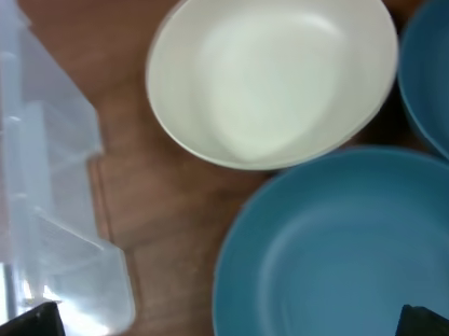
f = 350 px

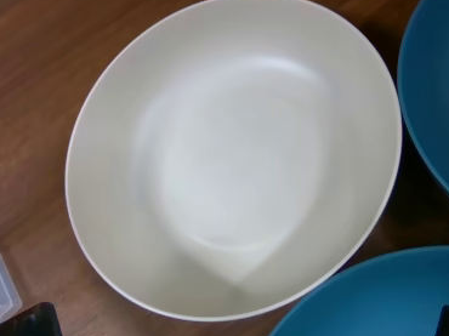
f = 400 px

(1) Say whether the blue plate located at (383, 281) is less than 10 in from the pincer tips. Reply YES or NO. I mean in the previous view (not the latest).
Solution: YES
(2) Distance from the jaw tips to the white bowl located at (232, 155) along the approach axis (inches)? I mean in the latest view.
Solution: 7.2 in
